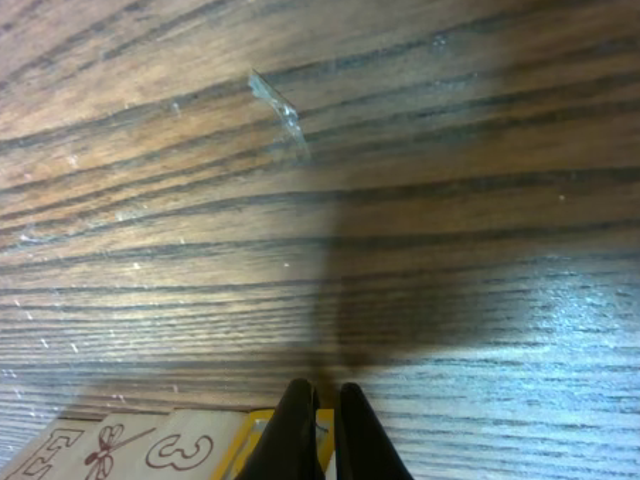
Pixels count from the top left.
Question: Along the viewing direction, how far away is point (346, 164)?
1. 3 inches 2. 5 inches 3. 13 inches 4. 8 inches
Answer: 1

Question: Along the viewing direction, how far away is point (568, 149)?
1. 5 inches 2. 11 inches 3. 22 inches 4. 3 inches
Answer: 4

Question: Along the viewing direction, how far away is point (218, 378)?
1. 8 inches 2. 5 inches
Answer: 2

